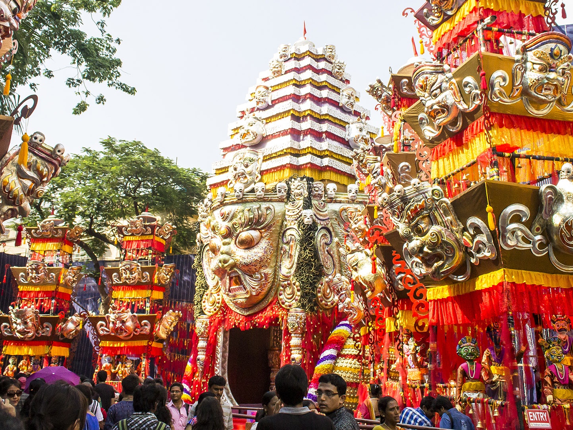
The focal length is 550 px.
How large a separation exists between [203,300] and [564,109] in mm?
10462

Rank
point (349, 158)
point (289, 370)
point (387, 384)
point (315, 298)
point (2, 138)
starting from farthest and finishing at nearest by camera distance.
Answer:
point (349, 158) → point (315, 298) → point (387, 384) → point (2, 138) → point (289, 370)

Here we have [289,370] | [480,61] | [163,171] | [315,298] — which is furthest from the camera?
[163,171]

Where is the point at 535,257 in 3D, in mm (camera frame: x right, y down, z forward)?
(3465, 585, 7611)

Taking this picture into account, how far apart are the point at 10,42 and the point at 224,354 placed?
9.64m

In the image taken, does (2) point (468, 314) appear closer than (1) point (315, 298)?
Yes

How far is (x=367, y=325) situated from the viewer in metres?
11.5

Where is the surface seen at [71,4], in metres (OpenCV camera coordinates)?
(-5.37, -5.26, 13.82)

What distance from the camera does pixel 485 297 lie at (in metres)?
7.89

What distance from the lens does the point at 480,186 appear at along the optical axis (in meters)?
7.41

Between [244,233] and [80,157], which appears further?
[80,157]

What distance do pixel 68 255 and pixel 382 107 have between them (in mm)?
13948

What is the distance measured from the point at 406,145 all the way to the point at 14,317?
14512 mm

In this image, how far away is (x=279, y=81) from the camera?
59.5ft

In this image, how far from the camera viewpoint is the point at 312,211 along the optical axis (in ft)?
49.1

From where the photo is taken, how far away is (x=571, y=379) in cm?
864

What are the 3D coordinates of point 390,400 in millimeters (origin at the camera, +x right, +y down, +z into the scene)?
(835, 1483, 4382)

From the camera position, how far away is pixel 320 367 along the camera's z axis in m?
11.8

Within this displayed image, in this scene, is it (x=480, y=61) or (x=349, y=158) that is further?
(x=349, y=158)

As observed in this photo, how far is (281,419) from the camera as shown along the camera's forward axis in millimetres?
3049

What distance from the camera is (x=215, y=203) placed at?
15515 mm

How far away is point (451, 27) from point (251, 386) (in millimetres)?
11419

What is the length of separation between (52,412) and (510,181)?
24.0 ft
